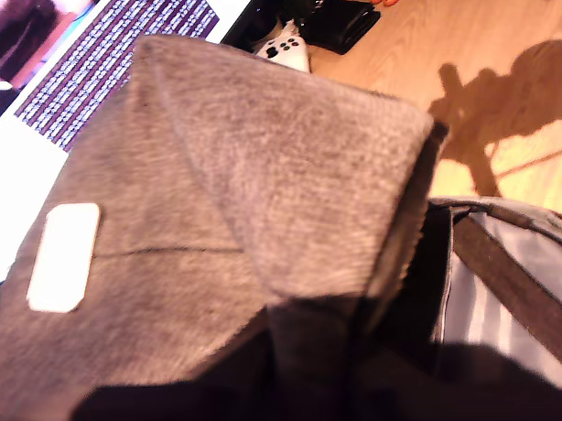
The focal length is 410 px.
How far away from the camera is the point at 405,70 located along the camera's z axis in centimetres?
56.9

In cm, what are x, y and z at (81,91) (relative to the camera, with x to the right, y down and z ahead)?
(-22.8, -13.5, 48.0)

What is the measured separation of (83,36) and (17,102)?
103 millimetres

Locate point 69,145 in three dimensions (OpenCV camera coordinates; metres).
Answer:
(-0.243, -0.074, 0.483)

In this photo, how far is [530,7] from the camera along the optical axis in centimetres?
51.6

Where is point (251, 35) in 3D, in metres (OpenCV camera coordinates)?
(-0.051, -0.301, 0.717)

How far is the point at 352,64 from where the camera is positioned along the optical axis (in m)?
0.629

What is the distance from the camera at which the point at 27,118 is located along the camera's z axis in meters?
0.449

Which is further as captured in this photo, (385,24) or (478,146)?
(385,24)

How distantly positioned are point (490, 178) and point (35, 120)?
0.487 metres

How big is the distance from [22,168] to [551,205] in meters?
0.539

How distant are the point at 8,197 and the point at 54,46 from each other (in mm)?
170

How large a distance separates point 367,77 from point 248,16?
0.651 ft

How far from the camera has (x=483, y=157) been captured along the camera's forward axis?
44.4 centimetres

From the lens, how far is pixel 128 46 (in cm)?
50.5

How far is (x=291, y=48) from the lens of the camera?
0.654 m

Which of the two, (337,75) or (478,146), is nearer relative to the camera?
(478,146)

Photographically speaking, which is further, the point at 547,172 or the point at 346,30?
the point at 346,30

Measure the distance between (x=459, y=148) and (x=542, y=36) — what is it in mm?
175

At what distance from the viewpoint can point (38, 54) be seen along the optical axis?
0.444 metres

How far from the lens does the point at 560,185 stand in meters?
0.390
